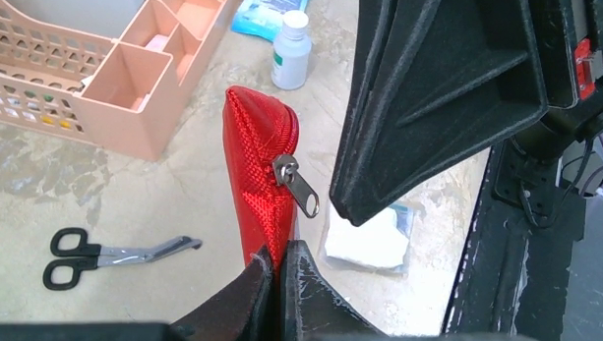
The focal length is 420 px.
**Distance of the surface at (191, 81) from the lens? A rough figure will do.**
52 cm

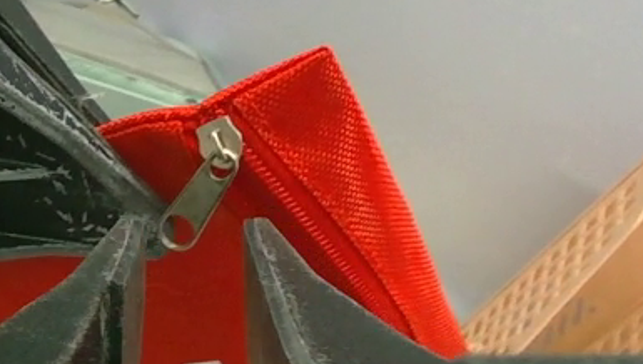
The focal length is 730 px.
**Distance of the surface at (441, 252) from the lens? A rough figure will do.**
78 cm

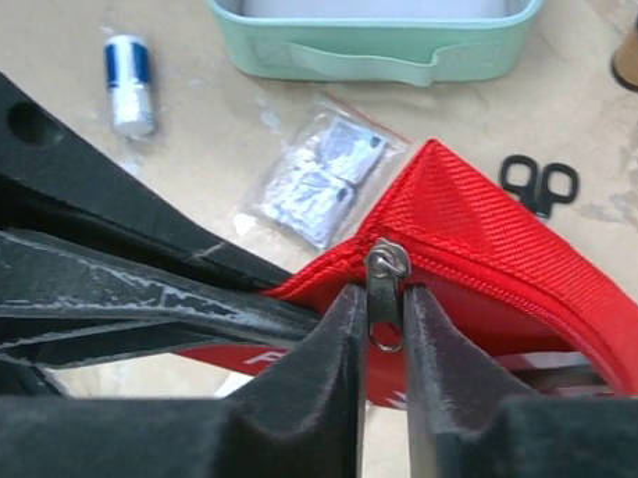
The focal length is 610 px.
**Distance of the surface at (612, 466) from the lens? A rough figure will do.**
3 cm

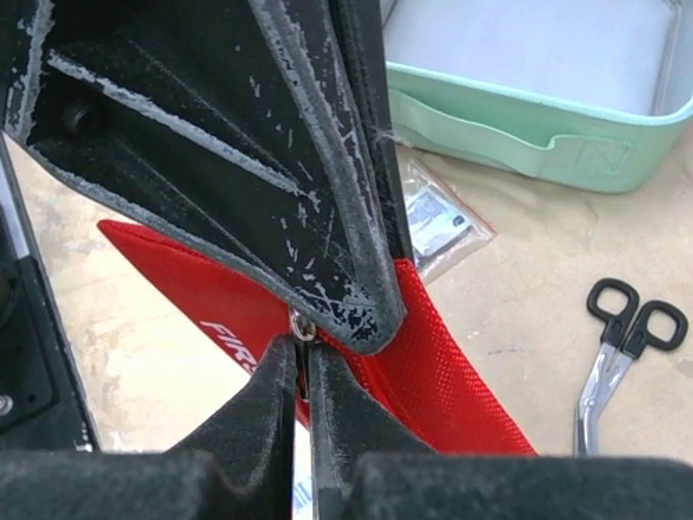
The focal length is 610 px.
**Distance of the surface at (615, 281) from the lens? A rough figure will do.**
42 cm

